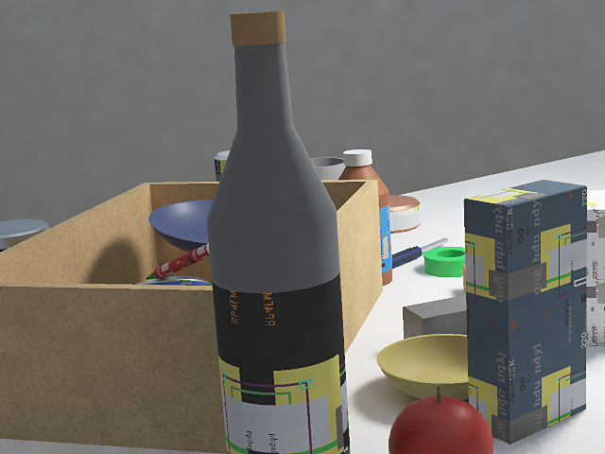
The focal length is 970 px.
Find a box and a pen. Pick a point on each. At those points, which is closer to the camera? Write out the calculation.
Box: at (527, 305), depth ≈ 65.2 cm
Pen: at (181, 262), depth ≈ 83.5 cm
Comparison: 65.2 < 83.5
Closer: box
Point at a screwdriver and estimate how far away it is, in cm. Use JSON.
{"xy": [413, 253], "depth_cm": 112.3}
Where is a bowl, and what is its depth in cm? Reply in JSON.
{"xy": [427, 365], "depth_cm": 79.3}
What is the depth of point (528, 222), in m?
0.640
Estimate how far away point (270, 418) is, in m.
0.553
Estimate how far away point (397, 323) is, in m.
0.920
